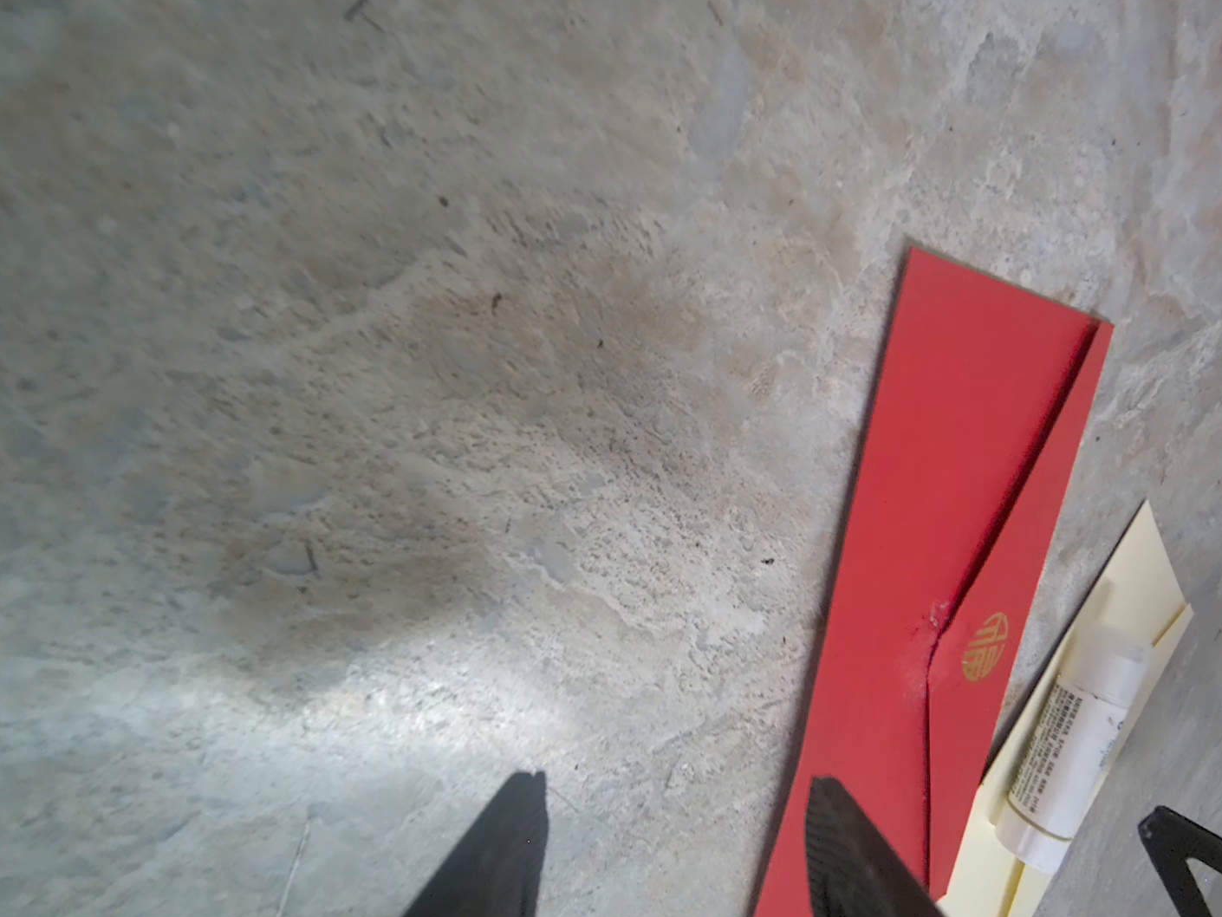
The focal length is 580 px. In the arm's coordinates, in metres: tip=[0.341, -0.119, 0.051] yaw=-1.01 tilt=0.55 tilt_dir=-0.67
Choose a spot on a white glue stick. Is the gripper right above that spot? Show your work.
White glue stick: at (1101, 671)
Where the gripper would land: (573, 660)
Gap right in the image ~ 0.232 m
Gap up in the image ~ -0.075 m
Image right, in the arm's axes = (cos(yaw), sin(yaw)) = (cos(-1.01), sin(-1.01)) = (0.532, -0.847)
Image up, in the arm's axes = (-sin(yaw), cos(yaw)) = (0.847, 0.532)
Move = gap right * image right + gap up * image up = 0.232 * (0.532, -0.847) + (-0.075) * (0.847, 0.532) = (0.060, -0.236) m
New position = tip + move = (0.341, -0.119) + (0.060, -0.236) = (0.401, -0.355) m
Distance to move = sqrt(0.060**2 + (-0.236)**2) = 0.244 m
Lined up (within 0.02 m)? 0.244 >= 0.02, so no
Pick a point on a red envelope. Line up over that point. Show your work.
Red envelope: at (992, 364)
Where the gripper would land: (573, 660)
Gap right in the image ~ 0.132 m
Gap up in the image ~ 0.054 m
Image right, in the arm's axes = (cos(yaw), sin(yaw)) = (cos(-1.01), sin(-1.01)) = (0.532, -0.847)
Image up, in the arm's axes = (-sin(yaw), cos(yaw)) = (0.847, 0.532)
Move = gap right * image right + gap up * image up = 0.132 * (0.532, -0.847) + 0.054 * (0.847, 0.532) = (0.116, -0.083) m
New position = tip + move = (0.341, -0.119) + (0.116, -0.083) = (0.457, -0.202) m
Distance to move = sqrt(0.116**2 + (-0.083)**2) = 0.143 m
Lined up before the move (within 0.02 m)? 0.143 >= 0.02, so no
